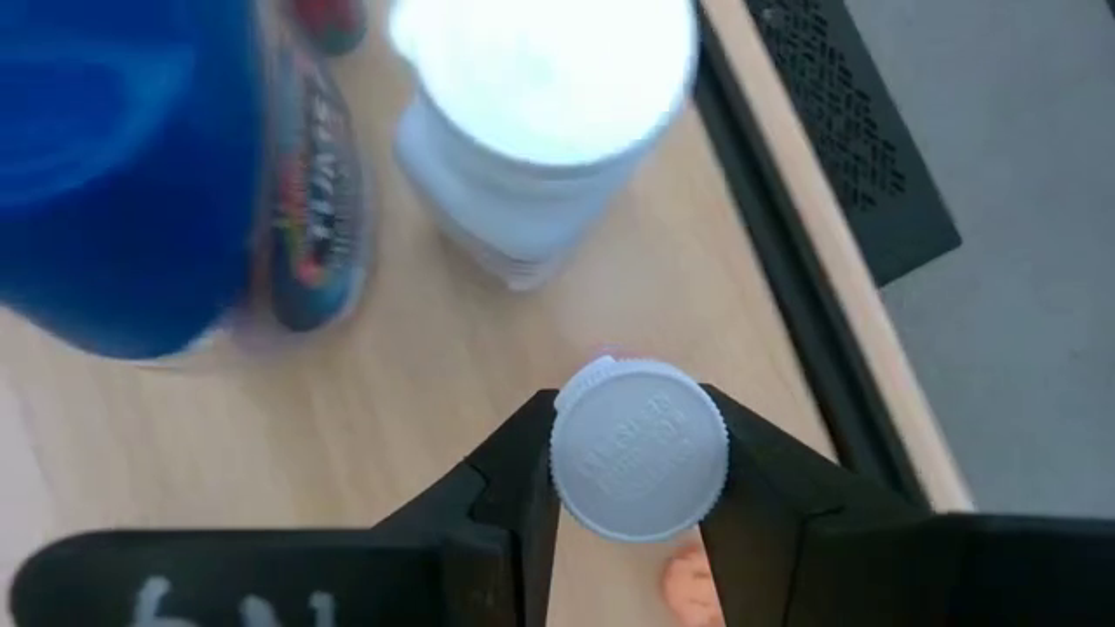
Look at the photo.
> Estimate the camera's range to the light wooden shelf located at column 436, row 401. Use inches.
6.0 in.
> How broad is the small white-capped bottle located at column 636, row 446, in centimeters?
Approximately 2.5 cm.
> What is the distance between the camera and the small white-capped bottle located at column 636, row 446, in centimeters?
8.2 cm.
